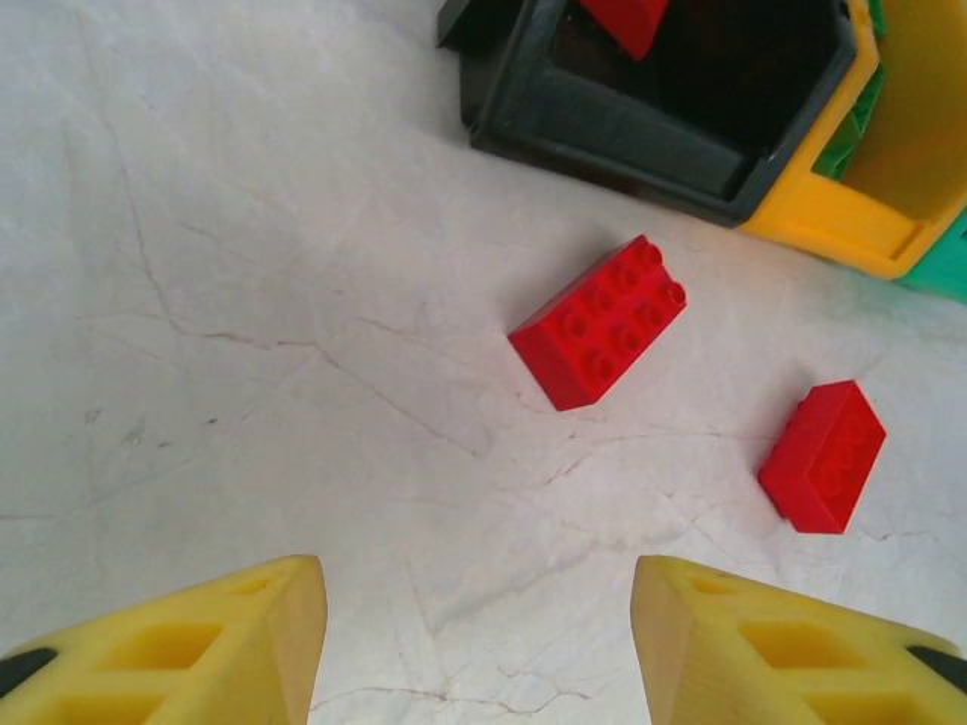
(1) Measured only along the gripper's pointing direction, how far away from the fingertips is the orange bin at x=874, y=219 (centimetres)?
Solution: 19.9 cm.
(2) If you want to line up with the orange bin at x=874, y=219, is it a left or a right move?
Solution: Right.
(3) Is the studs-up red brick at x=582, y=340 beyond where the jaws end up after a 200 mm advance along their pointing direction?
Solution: Nope.
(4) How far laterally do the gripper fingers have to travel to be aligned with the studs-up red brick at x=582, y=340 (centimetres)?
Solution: Right: 3.3 cm.
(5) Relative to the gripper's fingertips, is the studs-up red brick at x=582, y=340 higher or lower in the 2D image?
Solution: Higher.
